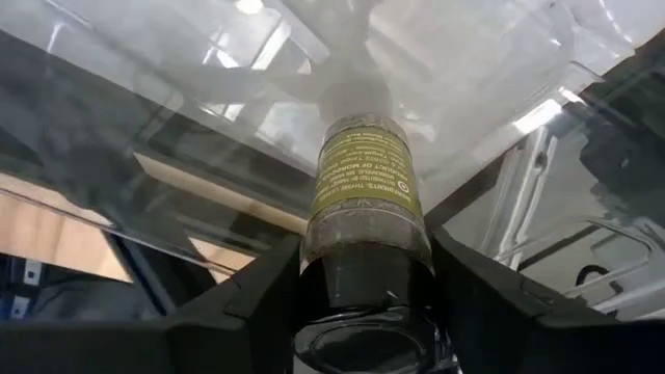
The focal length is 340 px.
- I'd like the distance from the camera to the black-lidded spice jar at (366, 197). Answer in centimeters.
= 11.4
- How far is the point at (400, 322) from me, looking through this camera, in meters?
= 0.088
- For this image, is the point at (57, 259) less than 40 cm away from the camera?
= yes
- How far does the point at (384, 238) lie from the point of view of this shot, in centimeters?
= 10.2
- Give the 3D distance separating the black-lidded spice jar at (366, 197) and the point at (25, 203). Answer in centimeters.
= 24.8
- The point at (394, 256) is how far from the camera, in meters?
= 0.098
